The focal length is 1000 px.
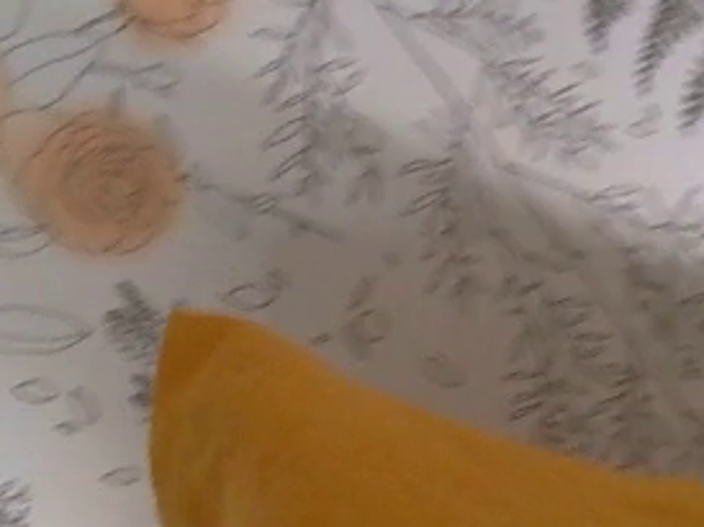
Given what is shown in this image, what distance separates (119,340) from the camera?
0.183m

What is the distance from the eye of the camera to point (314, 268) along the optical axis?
193mm

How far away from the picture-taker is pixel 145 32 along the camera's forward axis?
0.644ft

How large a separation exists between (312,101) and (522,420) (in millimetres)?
75

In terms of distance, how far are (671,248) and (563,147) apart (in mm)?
31

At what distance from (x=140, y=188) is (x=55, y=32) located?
0.034m

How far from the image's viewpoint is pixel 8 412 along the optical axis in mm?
176

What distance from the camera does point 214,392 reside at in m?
0.156

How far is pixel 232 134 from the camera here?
0.641ft

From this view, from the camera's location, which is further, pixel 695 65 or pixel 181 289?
pixel 695 65

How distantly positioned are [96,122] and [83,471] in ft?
0.213

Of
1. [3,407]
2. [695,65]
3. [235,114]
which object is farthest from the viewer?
[695,65]

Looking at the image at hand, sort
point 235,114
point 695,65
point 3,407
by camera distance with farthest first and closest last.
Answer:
point 695,65 > point 235,114 > point 3,407

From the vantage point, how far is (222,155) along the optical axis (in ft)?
0.637

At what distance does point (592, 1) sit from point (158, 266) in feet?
0.353

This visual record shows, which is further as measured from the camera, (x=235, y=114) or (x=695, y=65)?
(x=695, y=65)

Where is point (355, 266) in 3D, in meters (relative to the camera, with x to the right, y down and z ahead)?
(0.001, 0.001, 0.195)

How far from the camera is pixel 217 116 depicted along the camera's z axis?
0.196 meters

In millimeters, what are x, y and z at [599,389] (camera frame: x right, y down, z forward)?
(50, 25, 199)

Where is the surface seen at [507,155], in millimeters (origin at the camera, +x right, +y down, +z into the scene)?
(31, -21, 206)

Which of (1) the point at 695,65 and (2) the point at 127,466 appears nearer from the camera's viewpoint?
(2) the point at 127,466

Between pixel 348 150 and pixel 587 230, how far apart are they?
5.1 centimetres

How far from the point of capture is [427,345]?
0.636ft
